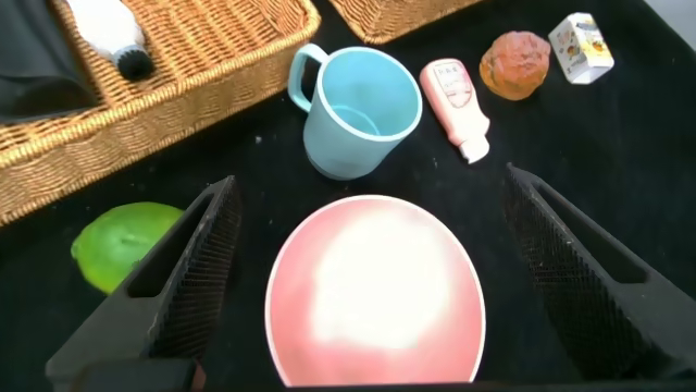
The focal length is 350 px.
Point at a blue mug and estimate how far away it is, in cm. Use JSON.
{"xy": [363, 109], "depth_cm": 32.2}
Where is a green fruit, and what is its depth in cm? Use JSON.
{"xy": [120, 237], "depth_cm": 20.7}
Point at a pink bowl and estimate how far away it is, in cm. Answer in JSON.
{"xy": [375, 311], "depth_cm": 28.6}
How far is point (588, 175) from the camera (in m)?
0.418
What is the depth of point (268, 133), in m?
0.324
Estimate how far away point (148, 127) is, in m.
0.257
